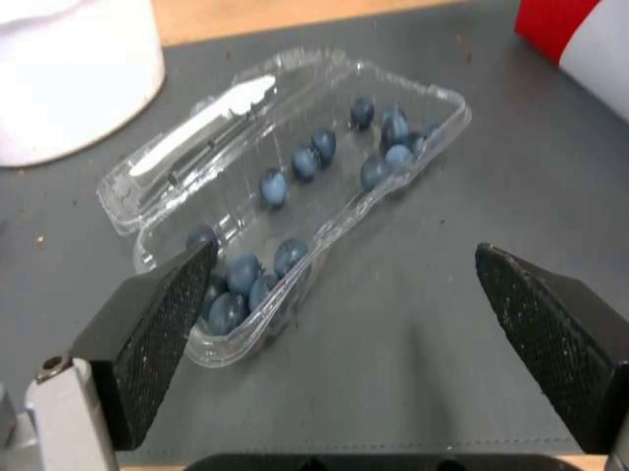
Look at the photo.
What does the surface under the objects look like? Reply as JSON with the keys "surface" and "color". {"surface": "flat mat", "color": "dark grey"}
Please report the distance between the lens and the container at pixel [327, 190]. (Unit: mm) approx. 222mm
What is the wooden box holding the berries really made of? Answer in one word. Plastic
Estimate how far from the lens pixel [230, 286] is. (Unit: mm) approx. 164mm
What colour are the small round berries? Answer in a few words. Dark blue
